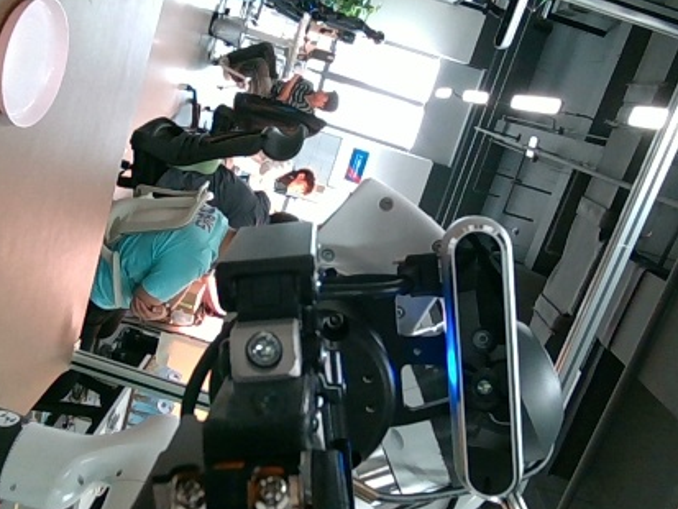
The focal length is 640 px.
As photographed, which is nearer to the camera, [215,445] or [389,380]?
[215,445]

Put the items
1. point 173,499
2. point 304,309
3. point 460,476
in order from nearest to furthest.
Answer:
point 173,499
point 304,309
point 460,476

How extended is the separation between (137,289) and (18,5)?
1389 mm

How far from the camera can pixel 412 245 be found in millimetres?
351

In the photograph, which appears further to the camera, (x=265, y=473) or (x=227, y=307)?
(x=227, y=307)

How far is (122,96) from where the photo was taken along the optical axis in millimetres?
1330

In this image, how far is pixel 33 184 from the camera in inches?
39.76

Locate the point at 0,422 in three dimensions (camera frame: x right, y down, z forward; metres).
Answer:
(-0.481, 0.240, 0.869)

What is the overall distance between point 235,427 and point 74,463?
824mm

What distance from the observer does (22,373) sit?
1225 mm

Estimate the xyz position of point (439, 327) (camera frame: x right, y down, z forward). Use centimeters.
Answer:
(4.2, 3.1, 27.5)

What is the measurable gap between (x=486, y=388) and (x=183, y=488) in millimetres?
155

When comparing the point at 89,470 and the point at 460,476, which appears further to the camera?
the point at 89,470

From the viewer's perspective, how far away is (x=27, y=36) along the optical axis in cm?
81.8

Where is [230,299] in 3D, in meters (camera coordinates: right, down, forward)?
(-0.029, 0.012, 0.165)

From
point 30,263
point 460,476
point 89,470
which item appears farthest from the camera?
point 30,263

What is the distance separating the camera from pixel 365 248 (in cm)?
35.7

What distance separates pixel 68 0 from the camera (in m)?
0.931

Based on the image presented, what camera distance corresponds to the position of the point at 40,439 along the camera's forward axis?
2.822 feet

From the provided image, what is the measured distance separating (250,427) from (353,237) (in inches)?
9.12

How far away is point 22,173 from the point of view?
3.131ft

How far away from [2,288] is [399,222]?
2.899 feet

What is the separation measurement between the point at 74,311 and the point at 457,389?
138.1 cm
